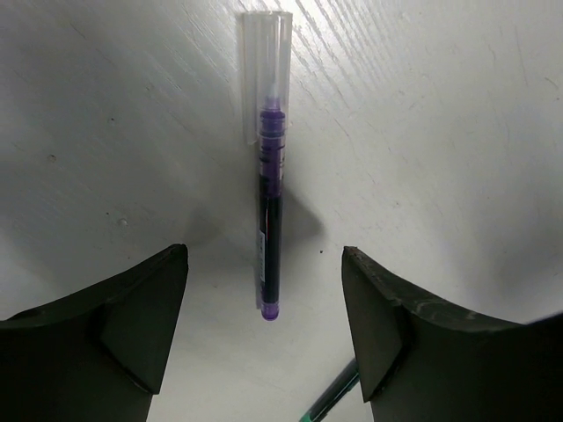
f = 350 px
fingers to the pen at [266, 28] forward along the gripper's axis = 0.04 meters
